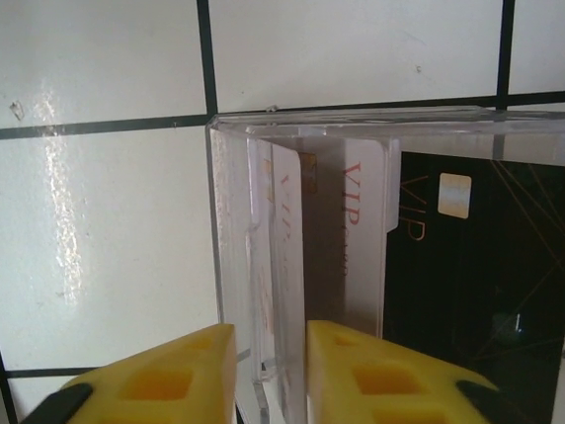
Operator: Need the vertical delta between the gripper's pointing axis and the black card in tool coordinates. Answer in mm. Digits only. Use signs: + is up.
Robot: 22
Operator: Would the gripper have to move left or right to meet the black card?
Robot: right
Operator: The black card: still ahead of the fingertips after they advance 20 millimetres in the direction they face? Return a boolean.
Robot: false
